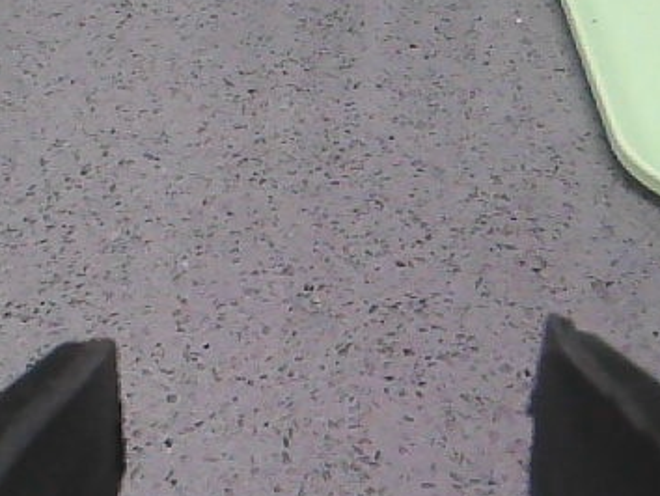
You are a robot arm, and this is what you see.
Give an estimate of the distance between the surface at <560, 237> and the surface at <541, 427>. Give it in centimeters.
Close to 20.0 cm.
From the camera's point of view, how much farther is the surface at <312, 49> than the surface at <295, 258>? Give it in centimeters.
Estimated 7.3 cm.
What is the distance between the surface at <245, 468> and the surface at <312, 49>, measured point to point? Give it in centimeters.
Close to 18.7 cm.
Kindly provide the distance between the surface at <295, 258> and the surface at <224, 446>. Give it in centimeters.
I get 7.0 cm.
